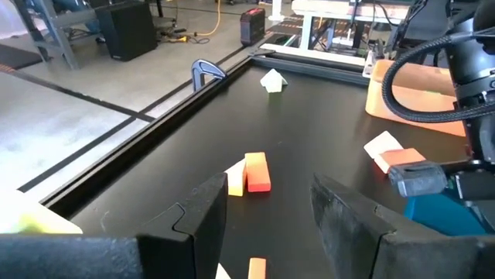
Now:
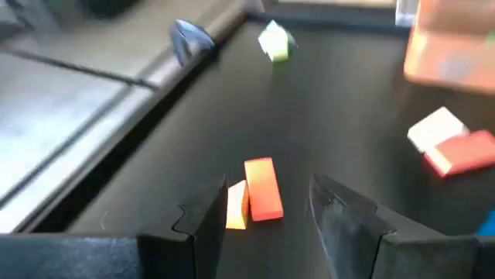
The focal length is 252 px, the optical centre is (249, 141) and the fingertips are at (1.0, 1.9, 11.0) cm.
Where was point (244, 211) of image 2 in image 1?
[242, 182]
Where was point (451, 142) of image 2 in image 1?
[389, 152]
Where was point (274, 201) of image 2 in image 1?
[265, 178]
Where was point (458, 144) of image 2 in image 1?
[394, 154]
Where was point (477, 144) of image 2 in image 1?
[406, 154]
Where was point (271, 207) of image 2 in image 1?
[262, 181]
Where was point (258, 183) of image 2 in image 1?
[254, 166]
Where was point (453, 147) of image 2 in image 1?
[391, 155]
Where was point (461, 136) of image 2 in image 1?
[397, 149]
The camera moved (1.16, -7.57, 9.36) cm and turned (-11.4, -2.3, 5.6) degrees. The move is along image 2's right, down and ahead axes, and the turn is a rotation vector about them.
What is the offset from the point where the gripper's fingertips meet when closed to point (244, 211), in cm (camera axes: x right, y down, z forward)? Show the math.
Match in image 1: (242, 182)
Lens distortion: small
Corrected for the turn = (242, 182) rotated by (11.4, 2.3, -5.6) degrees = (254, 132)
Disparity in y = 132 - 211 = -79 px
Pixels from centre = 132 - 141 = -9 px
Depth = (focal length · move down - pixels from centre · move ahead) / disparity = (252 · (-7.57) - (-9) · 9.36) / (-79) = (-1907.64 - (-84.24)) / (-79) = -1823.4 / (-79) = 23.1 cm
Right of the camera = (x - centre x) · depth / focal length = (244 - 249) · 23.1 / 252 = -0.5 cm
Down from the camera = (y - centre y) · depth / focal length = (211 - 141) · 23.1 / 252 = 6.4 cm
From the fingertips = (right, down, depth) - fingertips = (-0.5, 6.4, 23.1) - (1.0, 1.9, 11.0) = (-1.5, 4.5, 12.1) cm
Would closing now pinch that exact spot? no
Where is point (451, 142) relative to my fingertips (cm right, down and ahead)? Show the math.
Match in image 1: (389, 152)
Lens distortion: small
Corrected for the turn = (389, 152) rotated by (11.4, 2.3, -5.6) degrees = (403, 86)
Disparity in y = 86 - 142 = -56 px
Pixels from centre = 86 - 141 = -55 px
Depth = (focal length · move down - pixels from centre · move ahead) / disparity = (252 · (-7.57) - (-55) · 9.36) / (-56) = (-1907.64 - (-514.8)) / (-56) = -1392.84 / (-56) = 24.9 cm
Right of the camera ≈ 20.3 cm
Down from the camera ≈ 0.0 cm
From the fingertips = (right, down, depth) - fingertips = (20.3, 0.0, 24.9) - (1.0, 1.9, 11.0) = (19.3, -1.9, 13.9) cm
Would closing now pinch that exact spot? no
